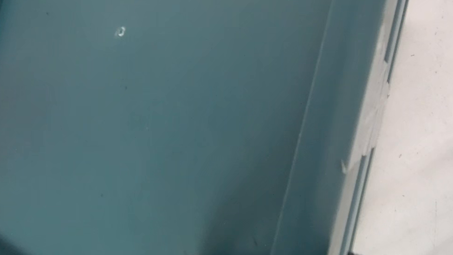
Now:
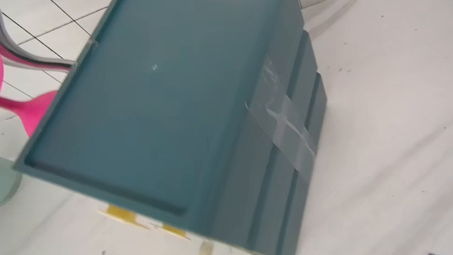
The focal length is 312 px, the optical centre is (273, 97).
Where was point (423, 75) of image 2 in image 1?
out of view
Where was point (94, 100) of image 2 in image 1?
[25, 100]
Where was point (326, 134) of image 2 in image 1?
[402, 67]
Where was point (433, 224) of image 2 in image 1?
out of view
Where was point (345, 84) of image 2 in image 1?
out of view
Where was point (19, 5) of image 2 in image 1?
out of view
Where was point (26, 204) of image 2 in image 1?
hidden
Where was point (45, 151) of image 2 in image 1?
out of view
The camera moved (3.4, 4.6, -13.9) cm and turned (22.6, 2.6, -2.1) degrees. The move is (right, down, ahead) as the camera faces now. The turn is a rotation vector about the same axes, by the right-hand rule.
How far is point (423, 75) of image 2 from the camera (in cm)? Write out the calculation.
Same point in image 1: out of view, so can't triangulate
Depth by eye ≈ 42.2 cm
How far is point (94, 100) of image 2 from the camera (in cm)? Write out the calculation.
Same point in image 1: (25, 100)
Lens distortion: small
Corrected for the turn = (25, 100) rotated by (-22.6, -2.6, 2.1) degrees = (-24, 222)
Parallax in y = 222 - 100 = 122 px
Pixels from centre = 222 - 97 = 125 px
Depth = (focal length × move down - pixels from centre × move ahead) / parallax = (312 × 4.6 - 125 × (-13.9)) / 122 = (1435.2 - (-1737.5)) / 122 = 3172.7 / 122 = 26.0 cm
